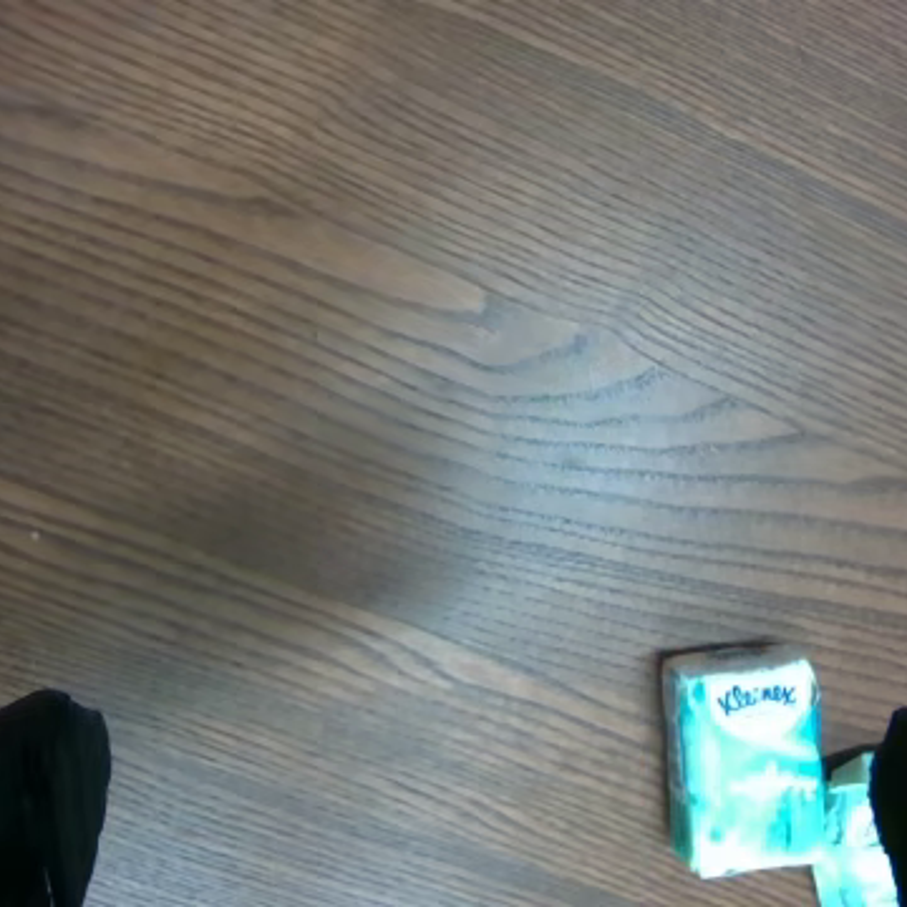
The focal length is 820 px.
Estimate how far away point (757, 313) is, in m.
0.31
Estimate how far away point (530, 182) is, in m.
0.29
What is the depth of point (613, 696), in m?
0.31
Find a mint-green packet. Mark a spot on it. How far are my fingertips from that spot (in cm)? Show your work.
Where the fingertips would meet: at (474, 746), depth: about 9.5 cm
Mint-green packet: at (739, 691), depth: about 28.5 cm
Ahead = object depth - fingertip depth = 28.5 - 9.5 = 19.0 cm
Right of the fingertips: about 9.0 cm
Down from the fingertips: about 4.8 cm
Straight-line distance = sqrt(ahead^2 + right^2 + down^2) = sqrt(19.0^2 + 9.0^2 + 4.8^2) = 21.6 cm
